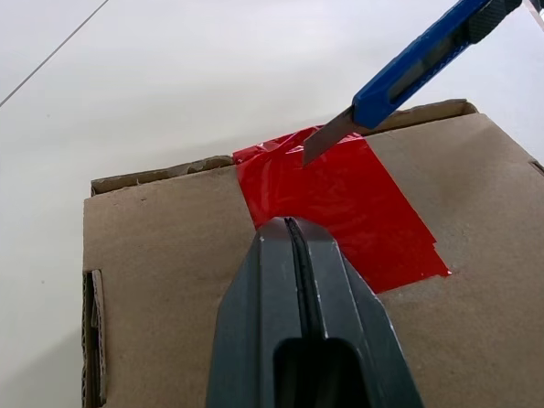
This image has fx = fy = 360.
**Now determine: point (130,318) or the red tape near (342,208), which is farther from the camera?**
the red tape near (342,208)

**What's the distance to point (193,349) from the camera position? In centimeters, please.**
around 8.4 cm

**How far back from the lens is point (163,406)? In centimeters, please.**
around 7.7 cm

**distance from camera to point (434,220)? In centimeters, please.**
around 10.9 cm

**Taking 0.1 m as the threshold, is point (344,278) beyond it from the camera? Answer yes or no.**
no

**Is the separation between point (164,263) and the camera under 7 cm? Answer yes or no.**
no

